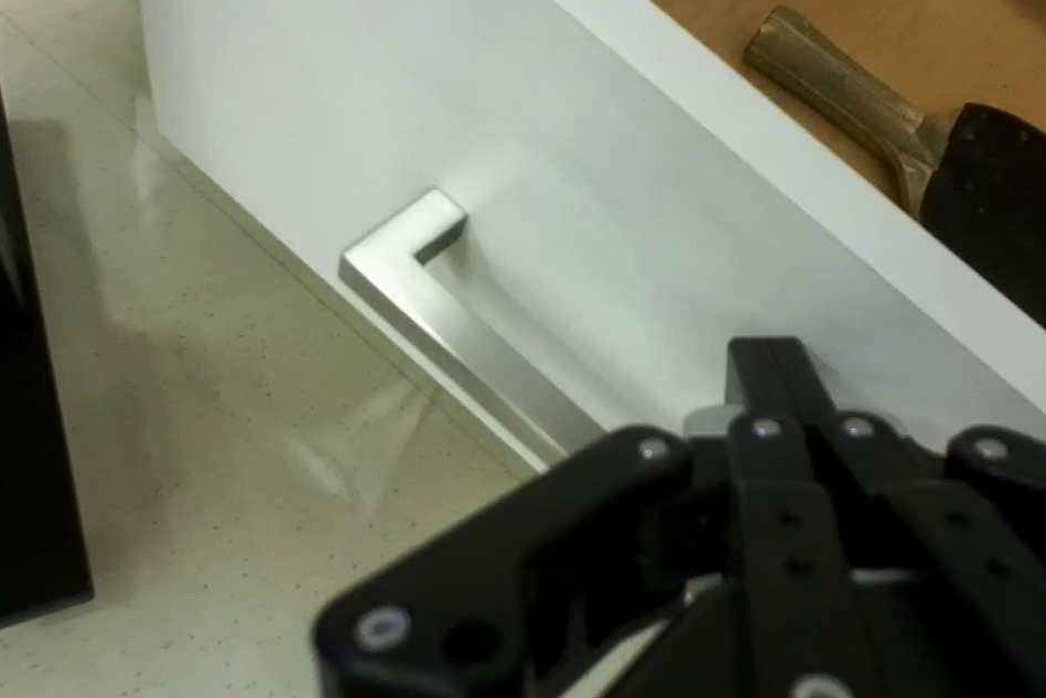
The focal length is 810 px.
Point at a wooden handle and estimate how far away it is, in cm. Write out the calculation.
Position in the image: (845, 92)
Edges: (764, 21), (930, 172)
Size in the image = √((930 - 764)² + (172 - 21)²) = 224 px
Physical size ≈ 10.1 cm
Distance = focal length × physical size / size in the image = 810 × 10.1 / 224 = 36.5 cm
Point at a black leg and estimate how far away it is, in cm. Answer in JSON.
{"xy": [14, 435], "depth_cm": 76.1}
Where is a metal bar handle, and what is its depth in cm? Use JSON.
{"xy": [477, 345], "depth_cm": 19.1}
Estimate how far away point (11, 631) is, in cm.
73.0
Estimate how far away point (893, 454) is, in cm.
12.0
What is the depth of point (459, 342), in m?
0.190
